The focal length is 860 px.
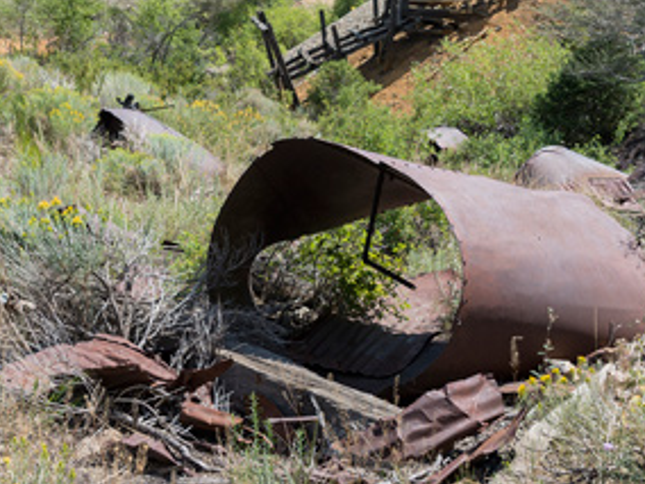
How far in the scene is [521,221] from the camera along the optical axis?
4036 millimetres

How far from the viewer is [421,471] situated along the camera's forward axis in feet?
11.2

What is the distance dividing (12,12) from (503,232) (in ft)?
60.2

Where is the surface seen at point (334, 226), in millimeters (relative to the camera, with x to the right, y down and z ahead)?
(75, -100, 5084)

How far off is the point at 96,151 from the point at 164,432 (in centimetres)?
462

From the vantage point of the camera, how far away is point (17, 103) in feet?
27.4

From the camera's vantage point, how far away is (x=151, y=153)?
25.0 ft

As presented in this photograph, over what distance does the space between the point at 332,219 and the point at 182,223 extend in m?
1.18

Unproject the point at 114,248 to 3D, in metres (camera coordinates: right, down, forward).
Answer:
(-1.11, 0.03, 4.64)

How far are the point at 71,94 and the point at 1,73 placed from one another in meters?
1.25

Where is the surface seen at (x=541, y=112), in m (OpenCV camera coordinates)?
(3.44, -2.04, 13.30)

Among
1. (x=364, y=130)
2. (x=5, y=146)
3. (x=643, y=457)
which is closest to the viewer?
(x=643, y=457)

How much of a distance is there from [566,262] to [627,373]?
58cm

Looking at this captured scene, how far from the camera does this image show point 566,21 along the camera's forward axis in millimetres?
13835

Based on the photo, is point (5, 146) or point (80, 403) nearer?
point (80, 403)

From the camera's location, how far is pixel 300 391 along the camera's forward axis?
383cm

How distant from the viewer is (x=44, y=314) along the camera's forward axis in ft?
14.6

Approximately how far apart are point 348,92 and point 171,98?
4.46m

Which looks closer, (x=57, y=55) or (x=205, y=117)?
(x=205, y=117)

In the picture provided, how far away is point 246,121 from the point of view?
10.7m

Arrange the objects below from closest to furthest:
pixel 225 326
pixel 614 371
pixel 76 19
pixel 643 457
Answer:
pixel 643 457 → pixel 614 371 → pixel 225 326 → pixel 76 19

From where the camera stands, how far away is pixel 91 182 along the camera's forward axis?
6.25 metres
